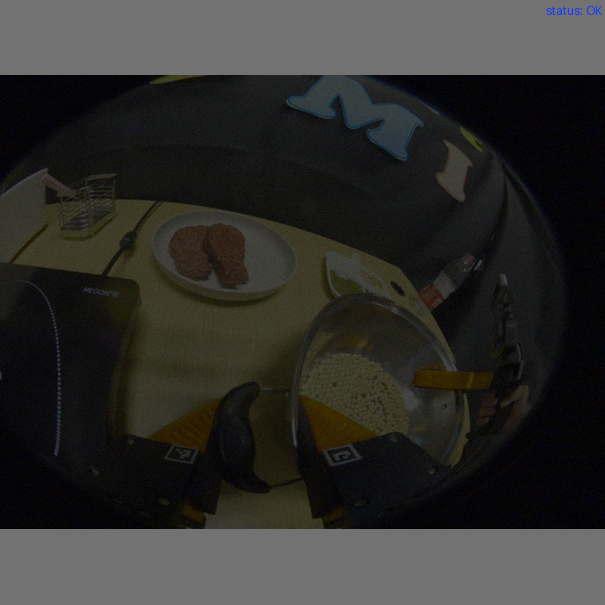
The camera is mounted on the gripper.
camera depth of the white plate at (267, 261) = 30.9 cm.
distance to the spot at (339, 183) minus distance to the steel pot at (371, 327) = 18.1 cm.
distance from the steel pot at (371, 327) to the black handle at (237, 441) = 22.1 cm.
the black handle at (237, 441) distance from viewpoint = 7.8 cm.
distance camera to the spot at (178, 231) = 23.9 cm.
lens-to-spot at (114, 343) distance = 8.7 cm.
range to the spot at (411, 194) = 49.3 cm.
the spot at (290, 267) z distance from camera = 28.9 cm.
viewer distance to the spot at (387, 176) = 43.6 cm.
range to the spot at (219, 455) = 6.4 cm.
